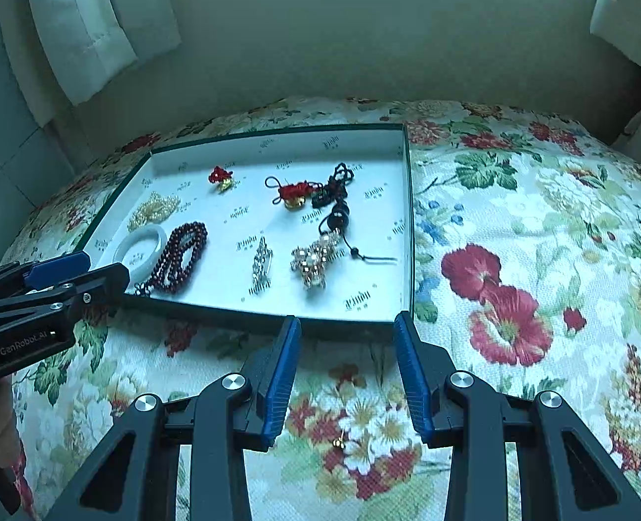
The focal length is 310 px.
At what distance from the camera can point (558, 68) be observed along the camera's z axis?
1.118 feet

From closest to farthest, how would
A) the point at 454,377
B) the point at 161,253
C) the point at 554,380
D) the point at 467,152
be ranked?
the point at 454,377 < the point at 554,380 < the point at 161,253 < the point at 467,152

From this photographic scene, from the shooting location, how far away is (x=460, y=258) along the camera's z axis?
0.21 m

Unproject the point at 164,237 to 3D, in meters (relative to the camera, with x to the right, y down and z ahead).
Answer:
(-0.152, -0.021, 0.267)

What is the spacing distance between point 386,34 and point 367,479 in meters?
0.55

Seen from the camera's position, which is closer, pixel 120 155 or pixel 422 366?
pixel 422 366

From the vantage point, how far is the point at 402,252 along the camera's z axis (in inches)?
8.55

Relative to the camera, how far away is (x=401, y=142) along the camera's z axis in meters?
0.28

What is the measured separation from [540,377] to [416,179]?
20.1 cm

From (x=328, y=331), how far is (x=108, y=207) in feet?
0.98

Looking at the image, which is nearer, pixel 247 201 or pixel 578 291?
pixel 578 291

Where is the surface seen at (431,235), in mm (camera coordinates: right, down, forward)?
(86, -19, 224)

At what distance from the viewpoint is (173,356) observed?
0.20 m

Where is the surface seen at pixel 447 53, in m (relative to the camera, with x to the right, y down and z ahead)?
(0.205, -0.346, 0.390)

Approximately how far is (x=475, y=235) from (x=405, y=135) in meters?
0.11

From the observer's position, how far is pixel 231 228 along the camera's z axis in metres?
0.27

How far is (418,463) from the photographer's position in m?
0.13

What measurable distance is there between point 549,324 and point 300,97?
460mm

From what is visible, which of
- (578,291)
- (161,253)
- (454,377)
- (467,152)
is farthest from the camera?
(467,152)

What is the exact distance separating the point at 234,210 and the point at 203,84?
372 mm

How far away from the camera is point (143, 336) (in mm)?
212

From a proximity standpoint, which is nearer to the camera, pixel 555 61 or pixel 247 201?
pixel 247 201

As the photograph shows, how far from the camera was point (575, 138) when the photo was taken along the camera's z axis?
307mm
